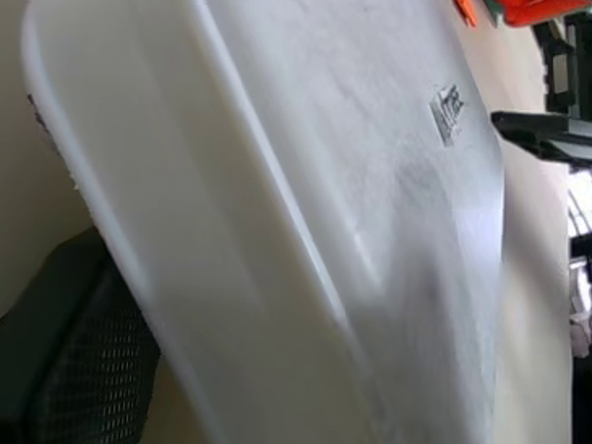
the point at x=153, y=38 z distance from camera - 66 millimeters
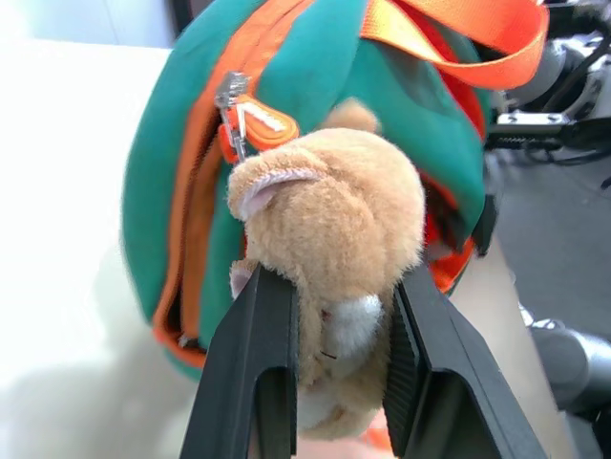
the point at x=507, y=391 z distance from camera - 60 millimeters
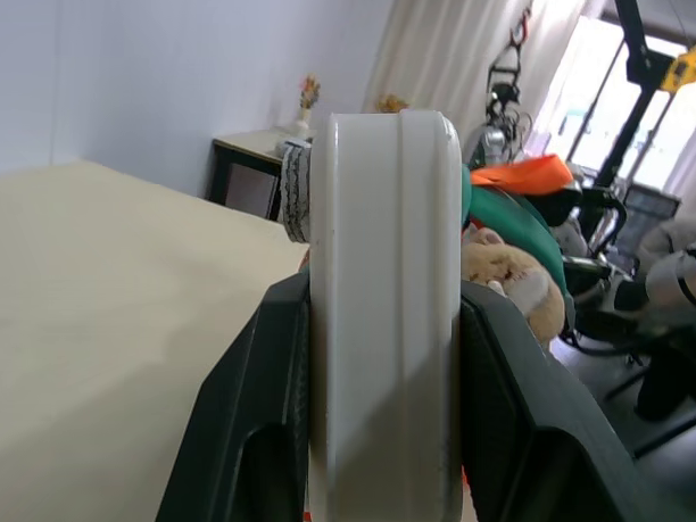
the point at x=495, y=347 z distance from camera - 65 millimeters
